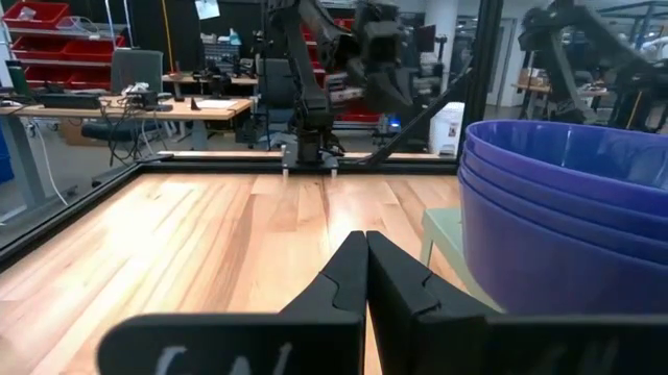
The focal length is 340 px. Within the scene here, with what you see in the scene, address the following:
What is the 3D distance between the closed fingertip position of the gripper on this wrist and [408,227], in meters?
0.43

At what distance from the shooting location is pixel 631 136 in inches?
6.49

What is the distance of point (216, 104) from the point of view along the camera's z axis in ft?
6.89

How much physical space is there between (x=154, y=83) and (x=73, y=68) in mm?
1703

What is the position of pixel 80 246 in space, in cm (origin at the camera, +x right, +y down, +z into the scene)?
(-33.9, 7.4, 44.2)

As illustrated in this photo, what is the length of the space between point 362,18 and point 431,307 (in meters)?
0.54

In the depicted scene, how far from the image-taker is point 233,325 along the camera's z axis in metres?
0.03

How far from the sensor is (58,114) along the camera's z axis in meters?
1.75

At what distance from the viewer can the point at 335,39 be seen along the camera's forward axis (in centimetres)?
57.3

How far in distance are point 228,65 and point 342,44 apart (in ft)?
11.17

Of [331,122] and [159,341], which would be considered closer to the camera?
[159,341]

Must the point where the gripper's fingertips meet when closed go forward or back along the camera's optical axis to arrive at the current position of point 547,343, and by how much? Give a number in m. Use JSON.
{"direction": "back", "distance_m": 0.074}

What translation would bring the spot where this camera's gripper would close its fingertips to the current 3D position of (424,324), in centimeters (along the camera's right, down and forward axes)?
(0.4, 0.3, -5.5)

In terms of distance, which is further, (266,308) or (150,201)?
(150,201)

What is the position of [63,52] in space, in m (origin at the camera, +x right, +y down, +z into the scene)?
(-2.869, -1.452, 3.504)

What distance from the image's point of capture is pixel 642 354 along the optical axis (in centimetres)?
3.6

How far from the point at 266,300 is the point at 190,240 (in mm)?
177

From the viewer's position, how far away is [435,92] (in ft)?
1.72

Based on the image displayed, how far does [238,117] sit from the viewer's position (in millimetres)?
2161

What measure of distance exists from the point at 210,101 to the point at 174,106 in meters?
0.26

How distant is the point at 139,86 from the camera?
2.23m

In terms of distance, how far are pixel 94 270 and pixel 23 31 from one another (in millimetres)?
4568

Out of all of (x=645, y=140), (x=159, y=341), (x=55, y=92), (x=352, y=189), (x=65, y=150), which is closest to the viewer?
(x=159, y=341)

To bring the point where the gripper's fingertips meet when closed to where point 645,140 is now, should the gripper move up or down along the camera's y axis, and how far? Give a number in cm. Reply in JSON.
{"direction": "up", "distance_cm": 4.4}

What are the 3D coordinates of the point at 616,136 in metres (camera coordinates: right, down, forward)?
(0.141, -0.027, 0.168)

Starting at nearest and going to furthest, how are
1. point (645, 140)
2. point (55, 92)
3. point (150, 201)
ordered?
1. point (645, 140)
2. point (150, 201)
3. point (55, 92)

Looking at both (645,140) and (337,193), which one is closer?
(645,140)
